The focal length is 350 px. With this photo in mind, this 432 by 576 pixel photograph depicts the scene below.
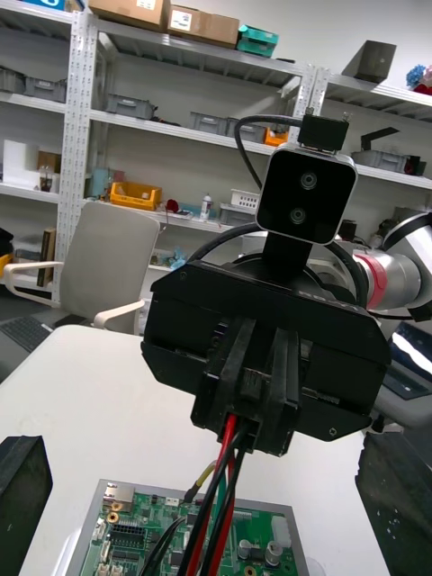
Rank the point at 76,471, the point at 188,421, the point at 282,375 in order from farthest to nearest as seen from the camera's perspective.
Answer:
the point at 188,421
the point at 76,471
the point at 282,375

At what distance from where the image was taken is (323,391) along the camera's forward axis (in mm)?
168

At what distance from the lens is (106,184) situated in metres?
2.670

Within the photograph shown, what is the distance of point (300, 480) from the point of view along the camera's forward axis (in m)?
0.582

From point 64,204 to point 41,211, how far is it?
0.460 m

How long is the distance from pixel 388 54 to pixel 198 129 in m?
1.299

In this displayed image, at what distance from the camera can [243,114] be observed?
273.1cm

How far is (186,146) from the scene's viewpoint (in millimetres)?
2791

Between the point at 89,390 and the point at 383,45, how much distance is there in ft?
8.762

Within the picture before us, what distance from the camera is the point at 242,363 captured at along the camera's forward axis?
0.402 ft

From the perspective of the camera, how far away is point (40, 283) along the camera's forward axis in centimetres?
255.2

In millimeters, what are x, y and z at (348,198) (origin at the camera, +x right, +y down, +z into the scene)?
(65, -42, 168)

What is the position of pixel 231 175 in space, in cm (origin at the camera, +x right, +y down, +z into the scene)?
(15.2, -90.4, 285.6)

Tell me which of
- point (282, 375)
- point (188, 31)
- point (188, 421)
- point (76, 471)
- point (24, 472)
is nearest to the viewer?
point (24, 472)

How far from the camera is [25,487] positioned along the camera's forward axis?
0.311ft

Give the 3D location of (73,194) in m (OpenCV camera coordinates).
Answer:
(-0.975, -0.642, 2.457)

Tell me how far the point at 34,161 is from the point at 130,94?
888 millimetres

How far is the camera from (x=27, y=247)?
8.858 ft

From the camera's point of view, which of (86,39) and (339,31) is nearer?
(86,39)

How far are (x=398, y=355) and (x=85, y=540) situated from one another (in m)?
1.685

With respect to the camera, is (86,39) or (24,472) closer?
(24,472)

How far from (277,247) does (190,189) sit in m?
2.805

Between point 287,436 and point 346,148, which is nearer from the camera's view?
point 287,436
